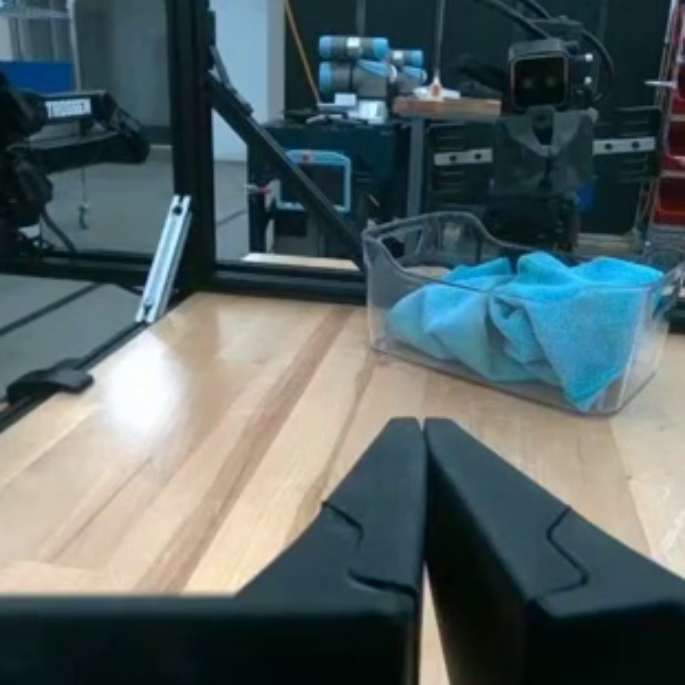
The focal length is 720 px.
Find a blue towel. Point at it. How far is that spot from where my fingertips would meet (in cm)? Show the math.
Where the fingertips would meet: pixel (429, 443), depth ≈ 10.9 cm
Blue towel: pixel (534, 322), depth ≈ 53.4 cm
Forward = object depth − fingertip depth = 53.4 − 10.9 = 42.5 cm
Right of the fingertips ≈ 11.9 cm
Down from the fingertips ≈ -1.8 cm
Distance = √(forward² + right² + down²) = √(42.5² + 11.9² + (-1.8)²) = 44.2 cm
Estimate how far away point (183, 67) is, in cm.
70.9
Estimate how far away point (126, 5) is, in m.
4.171
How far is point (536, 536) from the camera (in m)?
0.069
